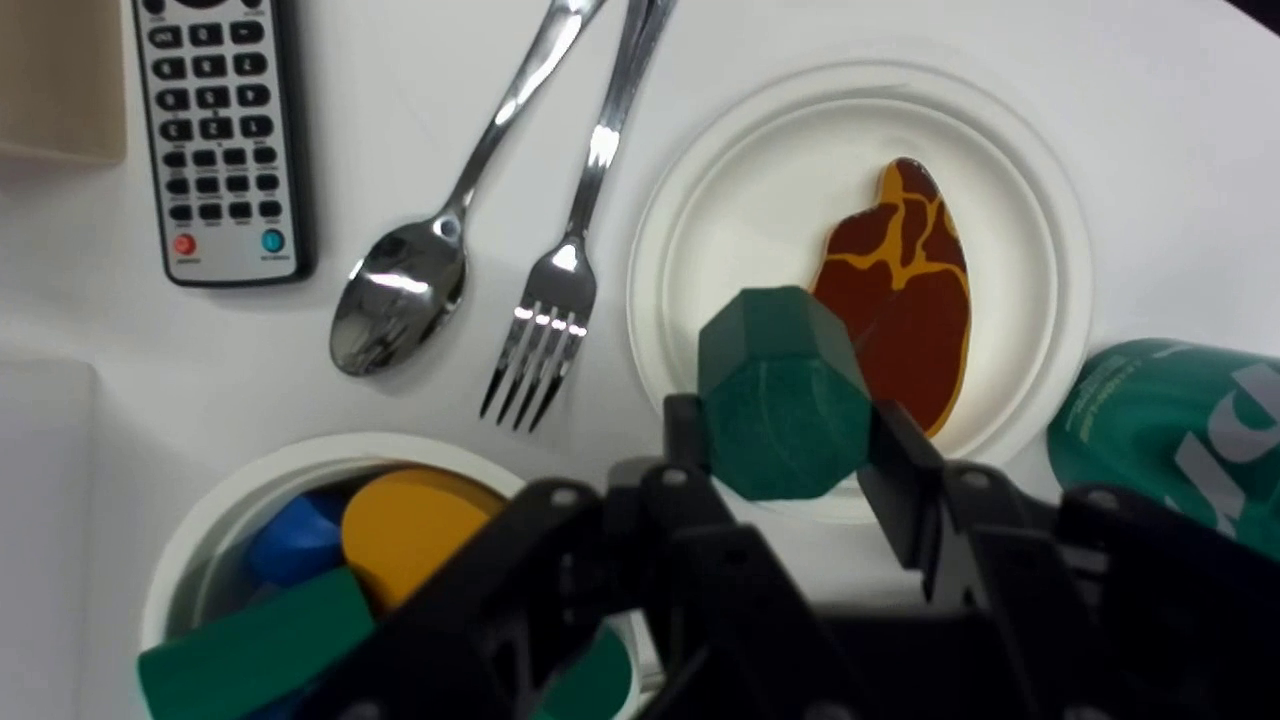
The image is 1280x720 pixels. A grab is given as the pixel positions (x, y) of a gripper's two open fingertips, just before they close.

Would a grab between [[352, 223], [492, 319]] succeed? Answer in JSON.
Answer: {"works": true}

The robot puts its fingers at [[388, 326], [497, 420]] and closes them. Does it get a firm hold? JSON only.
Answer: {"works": false, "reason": "finger_hits_object"}

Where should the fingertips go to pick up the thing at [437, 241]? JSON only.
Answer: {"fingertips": [[359, 235], [474, 326]]}

